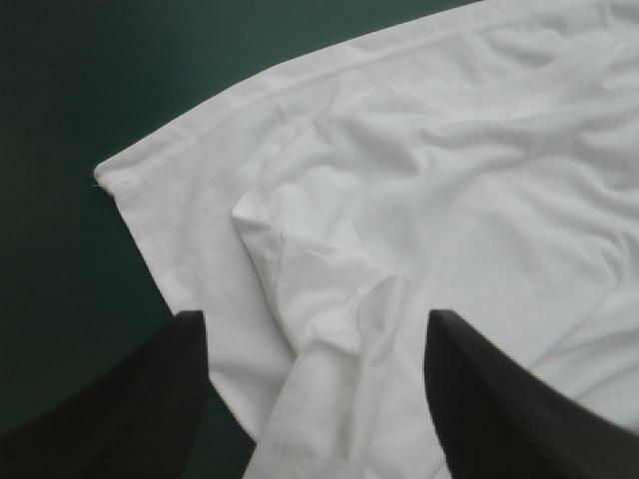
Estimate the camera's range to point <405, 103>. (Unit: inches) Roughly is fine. 13 in
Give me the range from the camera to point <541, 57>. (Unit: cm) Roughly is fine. 35 cm
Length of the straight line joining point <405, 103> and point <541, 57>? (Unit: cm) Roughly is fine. 10 cm
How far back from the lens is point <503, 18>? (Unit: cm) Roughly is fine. 35 cm
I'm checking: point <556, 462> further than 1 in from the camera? yep
